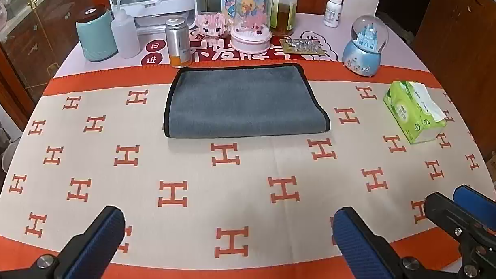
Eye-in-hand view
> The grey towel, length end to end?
29.8 cm.
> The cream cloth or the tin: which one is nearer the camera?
The cream cloth.
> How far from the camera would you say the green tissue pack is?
40.6 cm.
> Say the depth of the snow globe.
51.0 cm.
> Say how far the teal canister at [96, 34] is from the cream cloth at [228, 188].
50.7 cm.
